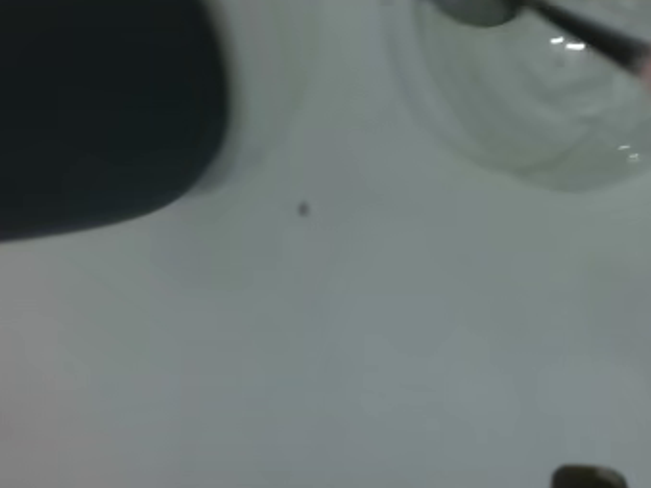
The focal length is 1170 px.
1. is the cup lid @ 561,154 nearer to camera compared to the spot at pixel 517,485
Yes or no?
Yes
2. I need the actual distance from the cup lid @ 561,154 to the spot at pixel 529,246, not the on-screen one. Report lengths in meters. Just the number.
0.029
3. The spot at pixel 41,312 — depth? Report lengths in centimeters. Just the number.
54.8
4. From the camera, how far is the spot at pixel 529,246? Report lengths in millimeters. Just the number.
300
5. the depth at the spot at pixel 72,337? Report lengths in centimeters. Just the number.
53.1
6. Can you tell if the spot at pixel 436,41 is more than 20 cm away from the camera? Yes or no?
Yes
